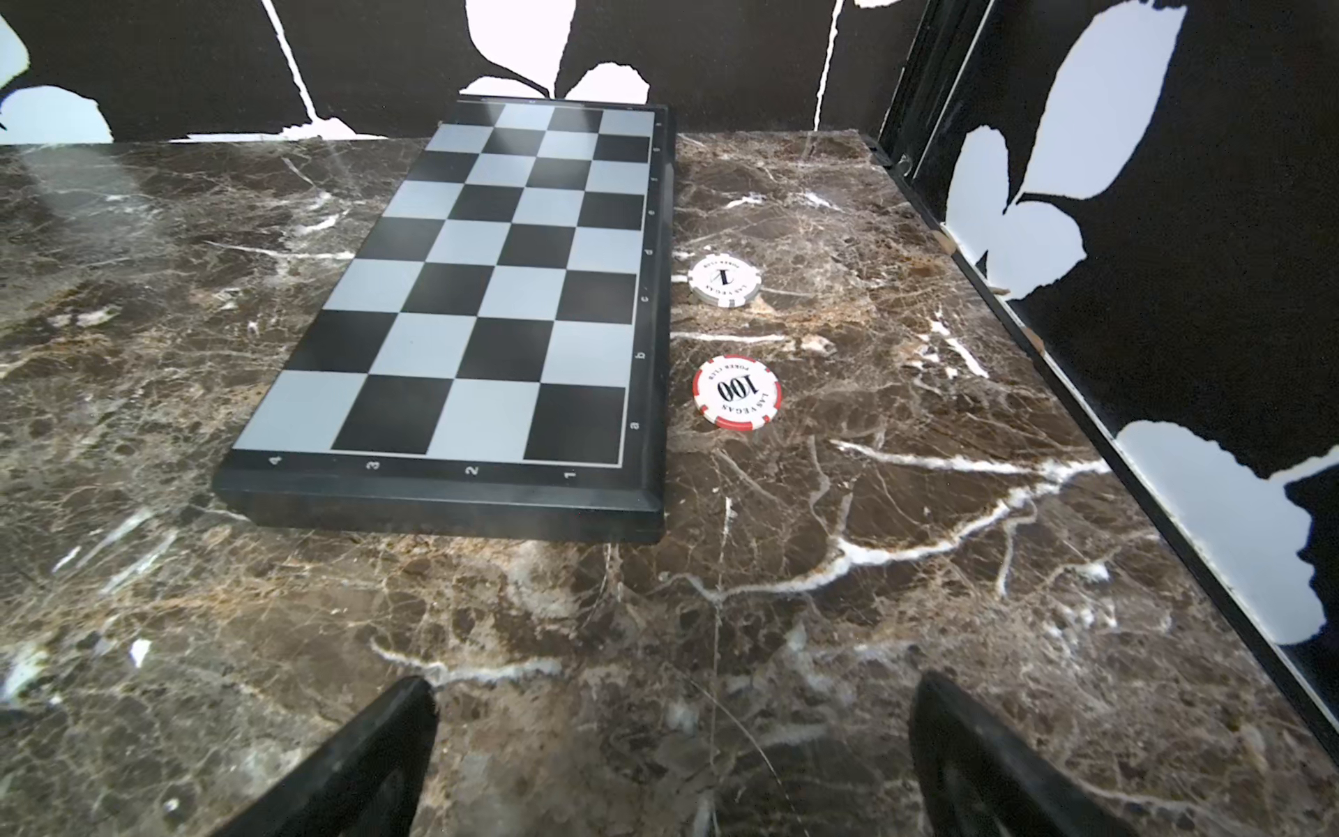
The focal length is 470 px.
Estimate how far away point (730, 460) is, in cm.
19.2
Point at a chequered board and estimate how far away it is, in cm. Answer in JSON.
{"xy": [471, 290], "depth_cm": 19.9}
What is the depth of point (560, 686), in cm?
14.4
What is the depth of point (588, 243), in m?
0.220
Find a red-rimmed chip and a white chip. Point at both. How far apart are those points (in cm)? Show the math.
Red-rimmed chip: at (736, 392), depth ≈ 21.1 cm
White chip: at (724, 281), depth ≈ 25.4 cm
Difference across the image ≈ 5.9 cm
Depth difference = 25.4 − 21.1 = 4.3 cm
Distance = √(difference across the image² + depth difference²) = √(5.9² + 4.3²) = 7.3 cm
